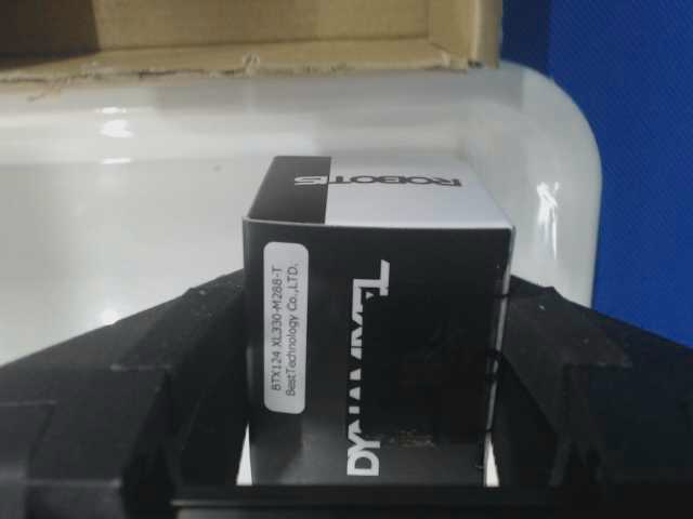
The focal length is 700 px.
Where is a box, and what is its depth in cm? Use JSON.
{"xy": [379, 256], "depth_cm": 11.9}
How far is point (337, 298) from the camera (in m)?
0.122
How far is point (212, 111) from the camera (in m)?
0.186
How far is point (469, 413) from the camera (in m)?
0.130
